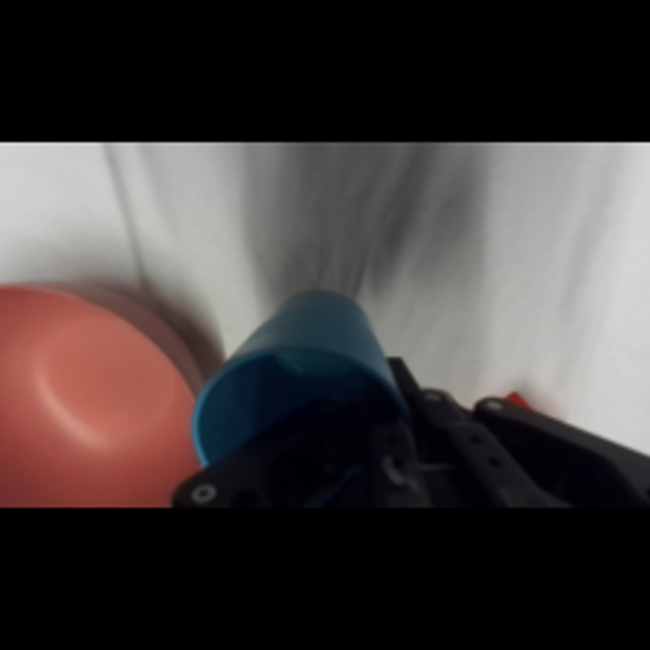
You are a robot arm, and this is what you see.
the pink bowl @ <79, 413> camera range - 26.3 cm
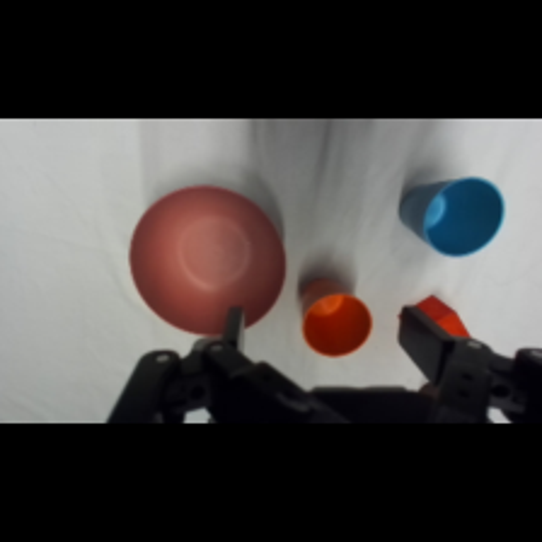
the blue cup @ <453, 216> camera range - 35.1 cm
